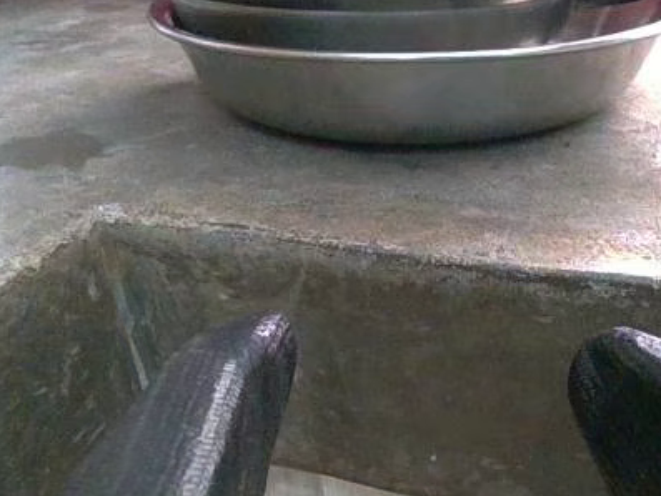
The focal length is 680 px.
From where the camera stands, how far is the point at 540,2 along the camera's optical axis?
7.10 inches

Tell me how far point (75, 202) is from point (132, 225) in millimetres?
22

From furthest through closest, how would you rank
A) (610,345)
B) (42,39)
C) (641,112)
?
(42,39) > (641,112) > (610,345)

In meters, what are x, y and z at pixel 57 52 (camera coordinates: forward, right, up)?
(0.335, -0.128, 0.092)

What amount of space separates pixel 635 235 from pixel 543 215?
21 millimetres

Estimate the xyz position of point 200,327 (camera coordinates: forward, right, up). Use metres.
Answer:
(0.174, -0.032, -0.020)

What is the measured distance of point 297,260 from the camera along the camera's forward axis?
0.501ft

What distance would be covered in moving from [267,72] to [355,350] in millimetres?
79

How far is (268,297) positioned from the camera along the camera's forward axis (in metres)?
0.160

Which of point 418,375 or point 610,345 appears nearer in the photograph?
point 610,345

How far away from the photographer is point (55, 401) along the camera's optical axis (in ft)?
0.529

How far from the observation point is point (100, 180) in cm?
19.0

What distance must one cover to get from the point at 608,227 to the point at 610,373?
0.063 m

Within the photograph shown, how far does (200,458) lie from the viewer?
64 millimetres

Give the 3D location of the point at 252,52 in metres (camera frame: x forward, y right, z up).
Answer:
(0.182, -0.020, 0.051)

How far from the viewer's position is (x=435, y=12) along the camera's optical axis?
0.173 meters

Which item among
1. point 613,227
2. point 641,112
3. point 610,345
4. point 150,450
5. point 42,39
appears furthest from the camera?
point 42,39

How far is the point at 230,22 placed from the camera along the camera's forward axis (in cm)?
19.3

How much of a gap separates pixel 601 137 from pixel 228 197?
0.107m

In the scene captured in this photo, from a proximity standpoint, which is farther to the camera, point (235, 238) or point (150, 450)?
point (235, 238)

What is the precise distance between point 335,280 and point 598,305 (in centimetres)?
5.6

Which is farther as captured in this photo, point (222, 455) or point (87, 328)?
point (87, 328)

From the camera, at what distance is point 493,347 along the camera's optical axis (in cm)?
14.5
